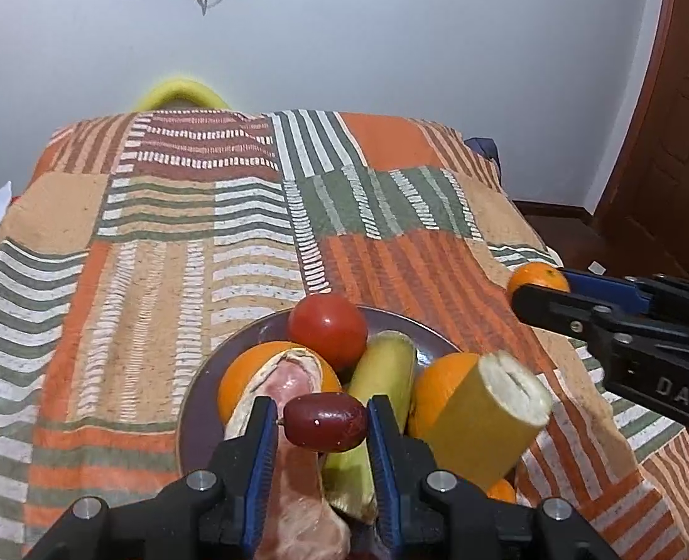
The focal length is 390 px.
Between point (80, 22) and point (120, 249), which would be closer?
point (120, 249)

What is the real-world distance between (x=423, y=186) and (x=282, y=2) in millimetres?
962

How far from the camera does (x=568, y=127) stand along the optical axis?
1561 mm

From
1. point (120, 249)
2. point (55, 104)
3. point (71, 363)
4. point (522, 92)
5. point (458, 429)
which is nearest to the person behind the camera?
point (458, 429)

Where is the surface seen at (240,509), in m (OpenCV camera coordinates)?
(-0.021, 0.046, 0.065)

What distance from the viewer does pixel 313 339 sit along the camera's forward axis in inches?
8.42

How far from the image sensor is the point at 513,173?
167.7 cm

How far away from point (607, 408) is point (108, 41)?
140.1 cm

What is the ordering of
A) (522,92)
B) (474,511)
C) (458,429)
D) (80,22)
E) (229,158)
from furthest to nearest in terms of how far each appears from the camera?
(522,92) → (80,22) → (229,158) → (458,429) → (474,511)

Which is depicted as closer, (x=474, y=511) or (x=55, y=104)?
(x=474, y=511)

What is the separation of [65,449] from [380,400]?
0.183m

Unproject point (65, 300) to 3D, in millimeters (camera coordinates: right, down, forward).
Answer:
(-215, 12, 242)

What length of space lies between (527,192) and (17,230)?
2001mm

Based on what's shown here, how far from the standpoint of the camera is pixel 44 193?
1.024 feet

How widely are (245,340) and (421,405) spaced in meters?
0.114

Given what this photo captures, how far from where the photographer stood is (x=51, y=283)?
0.256m

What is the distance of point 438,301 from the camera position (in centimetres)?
31.4

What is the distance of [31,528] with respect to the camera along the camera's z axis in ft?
0.393

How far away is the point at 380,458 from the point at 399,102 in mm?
1421

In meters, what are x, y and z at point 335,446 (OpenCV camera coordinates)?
(-0.002, 0.050, 0.110)

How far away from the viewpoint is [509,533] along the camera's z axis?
0.197 ft

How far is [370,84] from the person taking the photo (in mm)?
1235

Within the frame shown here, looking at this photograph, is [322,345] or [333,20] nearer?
[322,345]
